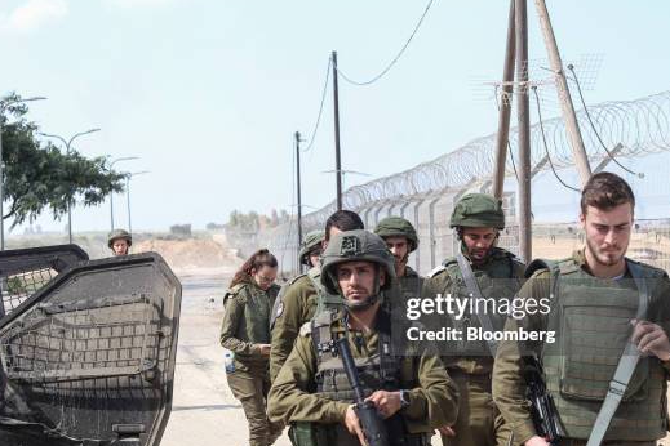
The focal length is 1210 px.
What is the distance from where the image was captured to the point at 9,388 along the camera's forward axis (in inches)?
212

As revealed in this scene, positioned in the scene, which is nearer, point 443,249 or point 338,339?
point 338,339

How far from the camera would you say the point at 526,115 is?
37.1ft

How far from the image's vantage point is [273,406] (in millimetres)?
4080

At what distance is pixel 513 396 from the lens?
406 centimetres

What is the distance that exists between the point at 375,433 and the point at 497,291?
5.86 feet

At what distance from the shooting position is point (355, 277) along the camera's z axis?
13.3 ft

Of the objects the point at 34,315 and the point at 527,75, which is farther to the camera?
the point at 527,75

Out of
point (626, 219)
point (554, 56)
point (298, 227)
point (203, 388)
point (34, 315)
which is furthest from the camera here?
point (298, 227)

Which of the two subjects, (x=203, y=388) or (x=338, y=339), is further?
(x=203, y=388)

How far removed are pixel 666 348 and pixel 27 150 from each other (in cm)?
3297

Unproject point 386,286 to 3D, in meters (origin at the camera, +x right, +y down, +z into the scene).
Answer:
(0.18, 0.22, 4.19)

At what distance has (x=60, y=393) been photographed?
5.40 metres

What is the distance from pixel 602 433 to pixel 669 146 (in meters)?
7.28

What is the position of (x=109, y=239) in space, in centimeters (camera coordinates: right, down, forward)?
(-205, 15, 1094)

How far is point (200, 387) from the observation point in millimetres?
13527

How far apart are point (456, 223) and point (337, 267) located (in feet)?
5.06

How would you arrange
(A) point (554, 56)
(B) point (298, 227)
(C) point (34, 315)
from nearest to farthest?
1. (C) point (34, 315)
2. (A) point (554, 56)
3. (B) point (298, 227)

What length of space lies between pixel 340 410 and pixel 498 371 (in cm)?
59

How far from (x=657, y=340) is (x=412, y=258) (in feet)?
48.7

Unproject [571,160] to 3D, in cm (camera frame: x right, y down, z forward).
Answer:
(228, -60, 1167)

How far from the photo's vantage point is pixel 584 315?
3.90m

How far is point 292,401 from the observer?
13.2 ft
